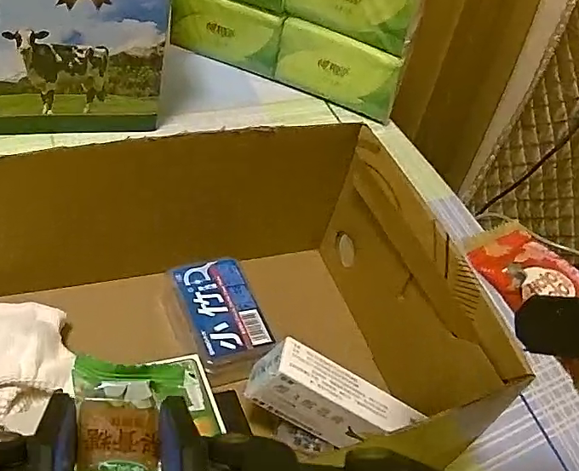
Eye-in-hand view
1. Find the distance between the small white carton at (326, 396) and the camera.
about 35.5 cm
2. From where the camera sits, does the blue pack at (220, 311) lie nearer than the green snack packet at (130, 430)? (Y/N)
N
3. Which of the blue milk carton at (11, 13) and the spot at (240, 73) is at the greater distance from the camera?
the spot at (240, 73)
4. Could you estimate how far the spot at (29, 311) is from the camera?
about 38.8 cm
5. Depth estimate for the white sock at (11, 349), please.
about 34.3 cm
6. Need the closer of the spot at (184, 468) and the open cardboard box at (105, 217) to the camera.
the spot at (184, 468)
